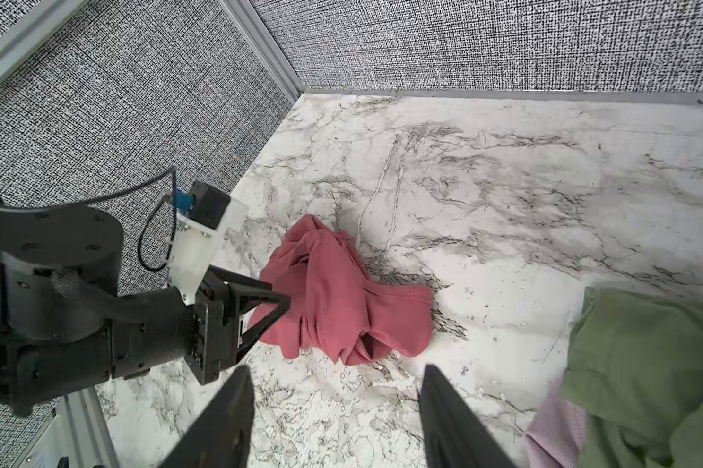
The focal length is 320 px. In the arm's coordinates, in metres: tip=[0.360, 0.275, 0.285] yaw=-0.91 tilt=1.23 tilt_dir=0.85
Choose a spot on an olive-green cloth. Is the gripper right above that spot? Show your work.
Olive-green cloth: at (671, 445)
Spot straight below the gripper: (482, 457)
Offset right in the image ≈ 0.110 m
Offset up in the image ≈ -0.005 m (measured parallel to the ground, though from here the point appears above the landing spot)
Image right, in the arm's axes = (cos(yaw), sin(yaw)) = (cos(-0.91), sin(-0.91)) = (0.614, -0.790)
Image up, in the arm's axes = (-sin(yaw), cos(yaw)) = (0.790, 0.614)
Move = offset right · image right + offset up · image up = 0.110 · (0.614, -0.790) + (-0.005) · (0.790, 0.614) = (0.064, -0.090) m
Target = tip + move = (0.360, 0.275) + (0.064, -0.090) = (0.424, 0.185) m
Length of the move = √(0.064² + (-0.090)²) = 0.110 m
Lined up (within 0.02 m)? 0.110 ≥ 0.02, so no
